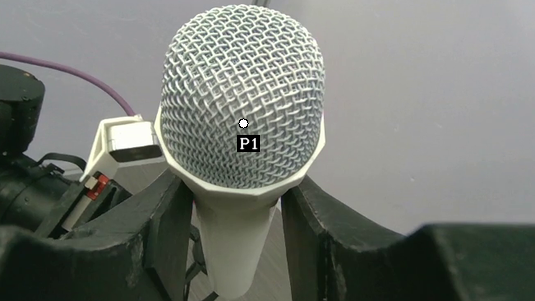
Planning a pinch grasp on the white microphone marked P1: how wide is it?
4.4 centimeters
